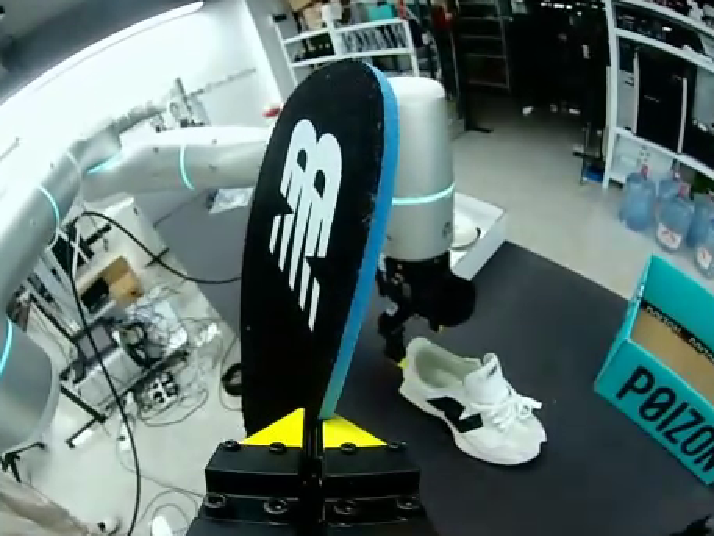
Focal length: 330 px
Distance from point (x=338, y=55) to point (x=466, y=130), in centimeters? 189.7 centimeters
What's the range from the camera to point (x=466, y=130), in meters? 3.636 meters
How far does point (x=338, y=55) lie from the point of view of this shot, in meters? 3.720 meters
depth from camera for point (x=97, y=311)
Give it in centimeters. 178.1 centimeters
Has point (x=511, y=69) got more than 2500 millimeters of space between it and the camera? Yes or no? Yes
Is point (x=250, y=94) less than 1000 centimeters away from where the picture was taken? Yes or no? Yes
